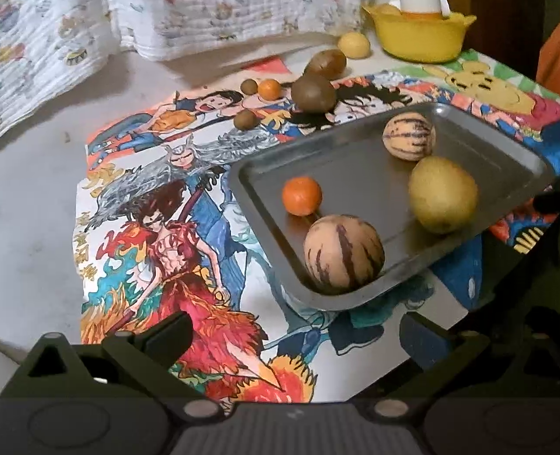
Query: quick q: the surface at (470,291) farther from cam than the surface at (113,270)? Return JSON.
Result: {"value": false}
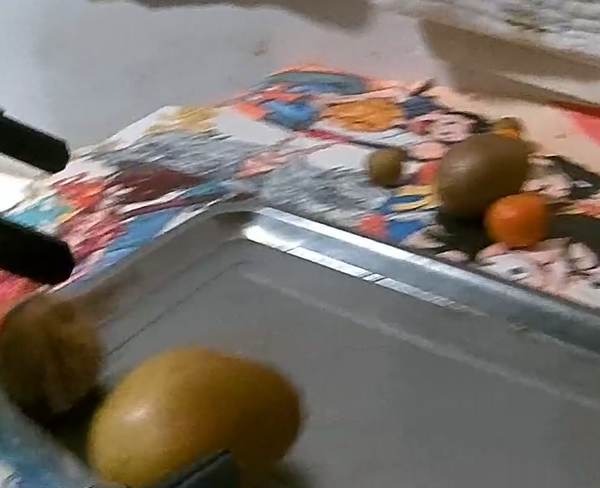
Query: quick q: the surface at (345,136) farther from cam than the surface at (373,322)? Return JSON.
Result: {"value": true}
